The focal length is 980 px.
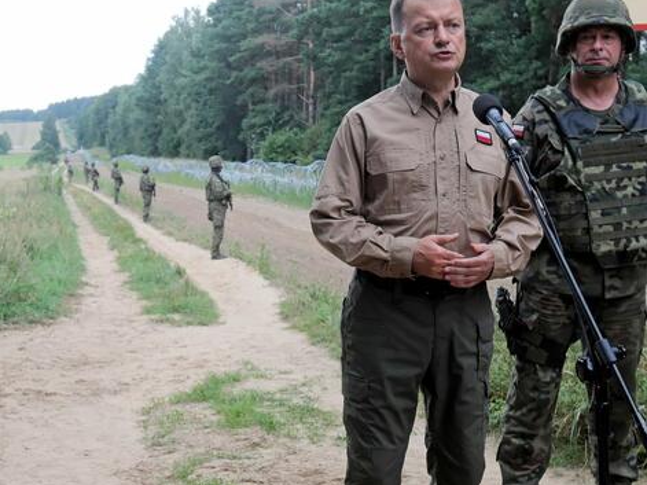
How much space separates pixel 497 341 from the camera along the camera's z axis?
305 inches

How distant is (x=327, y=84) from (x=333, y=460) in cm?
4429

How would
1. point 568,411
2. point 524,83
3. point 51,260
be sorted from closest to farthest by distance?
point 568,411 → point 51,260 → point 524,83

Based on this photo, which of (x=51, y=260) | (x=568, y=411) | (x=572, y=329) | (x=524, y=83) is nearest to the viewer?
(x=572, y=329)

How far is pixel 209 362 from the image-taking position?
30.1 ft

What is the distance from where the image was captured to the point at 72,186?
58.0 meters

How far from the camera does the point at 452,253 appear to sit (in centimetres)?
315

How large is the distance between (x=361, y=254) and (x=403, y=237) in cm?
16

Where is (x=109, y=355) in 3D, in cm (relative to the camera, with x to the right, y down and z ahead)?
(-219, 115, 985)

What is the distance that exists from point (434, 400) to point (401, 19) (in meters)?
1.27

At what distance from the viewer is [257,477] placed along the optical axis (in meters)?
5.59

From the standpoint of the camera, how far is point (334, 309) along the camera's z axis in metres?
10.9

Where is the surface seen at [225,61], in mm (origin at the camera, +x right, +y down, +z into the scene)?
(-6561, -12085, 66181)

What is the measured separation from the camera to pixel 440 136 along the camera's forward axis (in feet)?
10.9

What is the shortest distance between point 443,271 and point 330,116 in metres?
42.6

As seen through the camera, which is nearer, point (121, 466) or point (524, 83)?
point (121, 466)

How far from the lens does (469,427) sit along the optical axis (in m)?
3.39

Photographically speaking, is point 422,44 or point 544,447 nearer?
point 422,44

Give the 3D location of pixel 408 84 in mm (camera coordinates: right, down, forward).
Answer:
(280, -526, 3370)

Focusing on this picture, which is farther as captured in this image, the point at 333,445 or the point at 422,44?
the point at 333,445

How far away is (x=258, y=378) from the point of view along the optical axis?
827cm

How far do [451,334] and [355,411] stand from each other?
0.41m

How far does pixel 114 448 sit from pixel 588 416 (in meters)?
3.01
